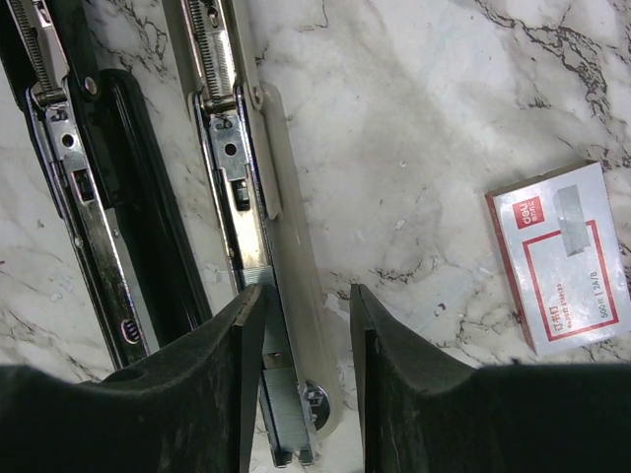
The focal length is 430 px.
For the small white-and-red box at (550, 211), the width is 4.0 cm.
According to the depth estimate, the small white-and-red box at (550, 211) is 15.6 cm from the camera.
